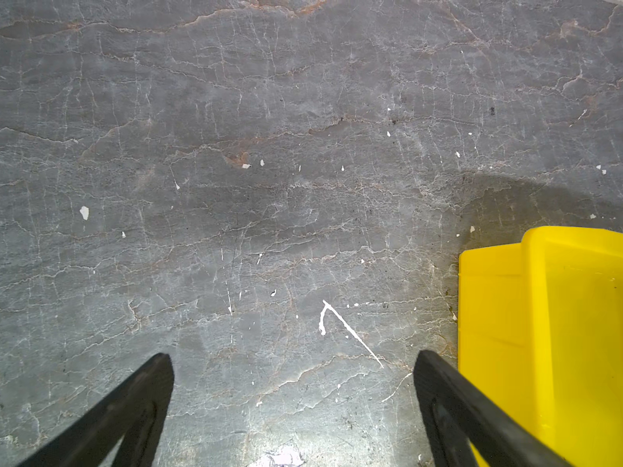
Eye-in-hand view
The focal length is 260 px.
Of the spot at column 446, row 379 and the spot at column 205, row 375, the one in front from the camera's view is the spot at column 446, row 379.
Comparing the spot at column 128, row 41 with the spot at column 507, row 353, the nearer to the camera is the spot at column 507, row 353.
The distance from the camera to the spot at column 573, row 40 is 309 millimeters.
